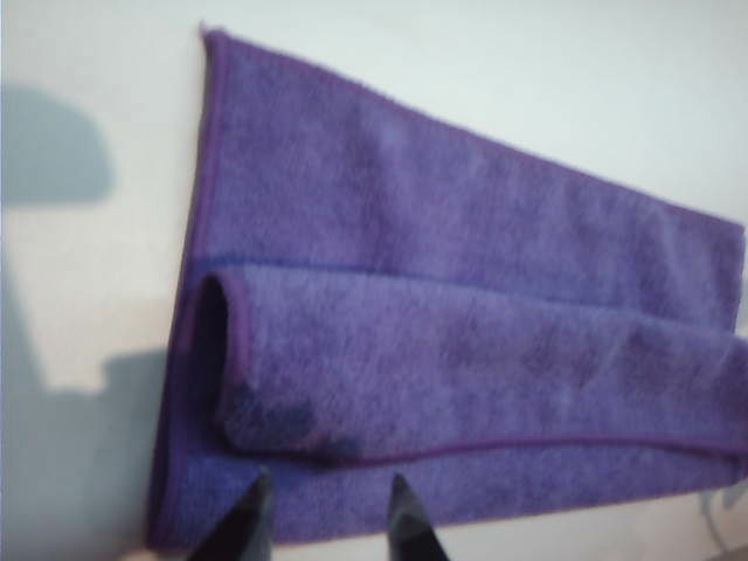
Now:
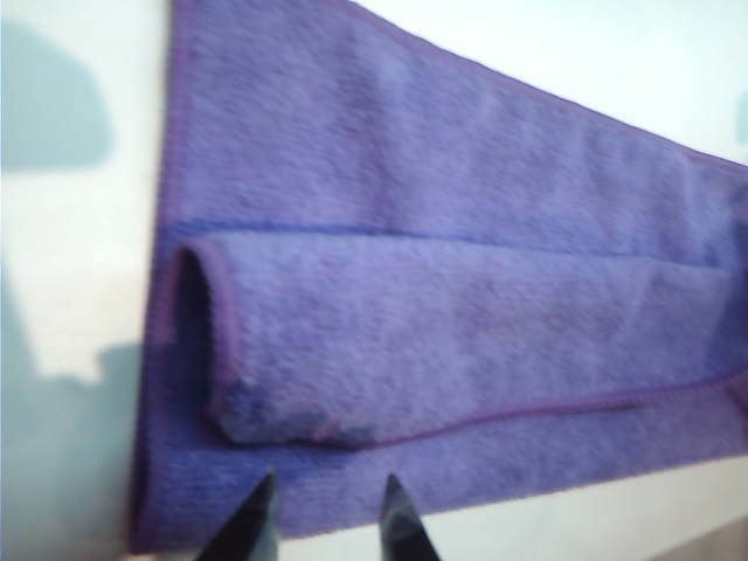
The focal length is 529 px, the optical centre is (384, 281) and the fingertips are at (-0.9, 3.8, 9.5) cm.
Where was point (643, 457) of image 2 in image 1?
[626, 486]
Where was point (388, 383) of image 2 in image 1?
[376, 402]
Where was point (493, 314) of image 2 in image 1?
[476, 351]
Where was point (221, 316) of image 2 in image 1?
[234, 326]
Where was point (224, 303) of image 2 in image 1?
[237, 315]
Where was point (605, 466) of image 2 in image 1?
[588, 492]
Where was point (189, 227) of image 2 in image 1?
[213, 263]
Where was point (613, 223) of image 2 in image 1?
[593, 269]
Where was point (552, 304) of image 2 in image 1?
[531, 347]
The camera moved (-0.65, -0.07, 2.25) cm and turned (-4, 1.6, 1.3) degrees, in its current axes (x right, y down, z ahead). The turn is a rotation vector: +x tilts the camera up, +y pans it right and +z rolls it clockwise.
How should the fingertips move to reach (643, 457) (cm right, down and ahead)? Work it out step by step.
In image 1: (626, 486)
Lens distortion: small
Corrected for the turn = (626, 486) rotated by (4, -1.6, -1.3) degrees = (607, 437)
Shift in x = 607 - 643 = -36 px
Pixels from centre = 607 - 384 = 223 px
Depth = (focal length * move right - pixels from centre * move ahead) / shift = (529 * (-0.65) - 223 * 2.25) / (-36) = (-343.85 - 501.75) / (-36) = -845.6 / (-36) = 23.5 cm
Right of the camera ≈ 11.4 cm
Down from the camera ≈ 7.7 cm
From the fingertips = (right, down, depth) - fingertips = (11.4, 7.7, 23.5) - (-0.9, 3.8, 9.5) = (12.3, 3.9, 14.0) cm
If I closed now, would that point be between the fingertips? no
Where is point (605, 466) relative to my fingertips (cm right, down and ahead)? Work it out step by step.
In image 1: (588, 492)
Lens distortion: small
Corrected for the turn = (588, 492) rotated by (4, -1.6, -1.3) degrees = (571, 444)
Shift in x = 571 - 605 = -34 px
Pixels from centre = 571 - 384 = 187 px
Depth = (focal length * move right - pixels from centre * move ahead) / shift = (529 * (-0.65) - 187 * 2.25) / (-34) = (-343.85 - 420.75) / (-34) = -764.6 / (-34) = 22.5 cm
Right of the camera = (x - centre x) * depth / focal length = (605 - 384) * 22.5 / 529 = 9.4 cm
Down from the camera = (y - centre y) * depth / focal length = (466 - 281) * 22.5 / 529 = 7.9 cm
From the fingertips = (right, down, depth) - fingertips = (9.4, 7.9, 22.5) - (-0.9, 3.8, 9.5) = (10.3, 4.1, 13.0) cm
If I closed now, would that point be between the fingertips? no
